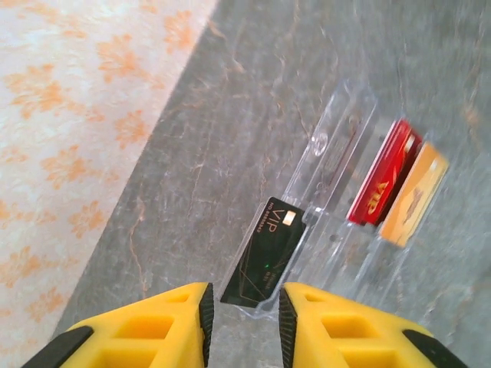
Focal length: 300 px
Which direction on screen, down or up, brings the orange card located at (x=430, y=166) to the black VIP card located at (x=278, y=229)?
Down
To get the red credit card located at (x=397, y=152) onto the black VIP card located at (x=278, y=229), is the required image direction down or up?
Down
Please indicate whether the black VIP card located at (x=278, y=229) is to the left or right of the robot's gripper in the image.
Right
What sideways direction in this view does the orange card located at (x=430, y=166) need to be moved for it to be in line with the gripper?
Left
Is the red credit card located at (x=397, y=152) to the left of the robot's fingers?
No
